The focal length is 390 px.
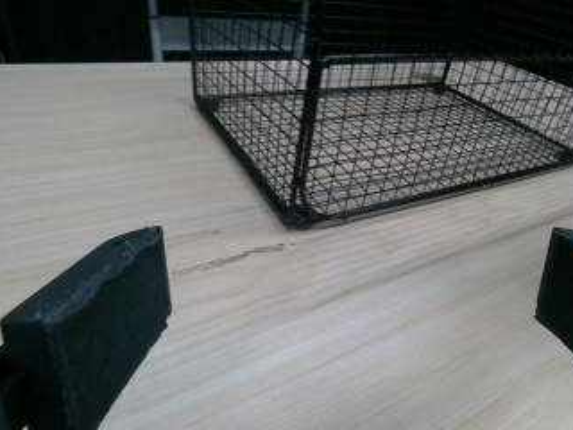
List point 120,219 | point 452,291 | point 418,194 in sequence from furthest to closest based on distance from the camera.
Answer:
point 418,194 → point 120,219 → point 452,291

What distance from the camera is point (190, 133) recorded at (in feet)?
1.097

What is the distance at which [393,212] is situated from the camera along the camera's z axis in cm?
26.7

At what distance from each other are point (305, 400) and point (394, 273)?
0.304ft

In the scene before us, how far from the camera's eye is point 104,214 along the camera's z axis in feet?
0.790

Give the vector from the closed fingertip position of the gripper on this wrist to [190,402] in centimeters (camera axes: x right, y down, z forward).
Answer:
(-5.6, 6.5, 4.2)

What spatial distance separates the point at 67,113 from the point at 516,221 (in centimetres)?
37.3

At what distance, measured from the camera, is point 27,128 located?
1.044 feet

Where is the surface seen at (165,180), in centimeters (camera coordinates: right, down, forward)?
(-8.2, -2.4, 27.4)

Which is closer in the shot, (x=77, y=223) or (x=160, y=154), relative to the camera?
(x=77, y=223)

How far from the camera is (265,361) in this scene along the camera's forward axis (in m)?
0.170

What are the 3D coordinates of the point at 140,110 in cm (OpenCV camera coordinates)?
(-13.1, -9.5, 36.3)

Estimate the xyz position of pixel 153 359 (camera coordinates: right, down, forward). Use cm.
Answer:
(-5.5, 6.0, 16.7)

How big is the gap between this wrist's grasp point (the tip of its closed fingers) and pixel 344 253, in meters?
0.119

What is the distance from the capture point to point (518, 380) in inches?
6.61

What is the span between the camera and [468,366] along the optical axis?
0.566 ft

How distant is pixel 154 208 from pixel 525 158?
0.330 m

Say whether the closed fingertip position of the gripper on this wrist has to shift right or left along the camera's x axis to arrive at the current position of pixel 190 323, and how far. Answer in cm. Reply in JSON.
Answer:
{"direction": "left", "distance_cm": 6.3}

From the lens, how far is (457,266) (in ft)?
0.745

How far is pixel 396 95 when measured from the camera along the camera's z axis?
0.460 metres

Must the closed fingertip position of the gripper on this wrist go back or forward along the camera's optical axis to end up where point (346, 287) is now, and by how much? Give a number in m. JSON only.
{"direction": "forward", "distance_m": 0.095}

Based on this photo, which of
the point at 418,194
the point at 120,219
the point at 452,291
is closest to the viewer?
the point at 452,291

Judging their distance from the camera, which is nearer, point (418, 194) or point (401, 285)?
point (401, 285)

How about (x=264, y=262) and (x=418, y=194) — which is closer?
(x=264, y=262)

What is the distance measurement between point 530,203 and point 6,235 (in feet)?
1.155

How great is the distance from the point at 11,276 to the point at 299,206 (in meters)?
0.156

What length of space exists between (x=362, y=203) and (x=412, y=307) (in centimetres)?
8.6
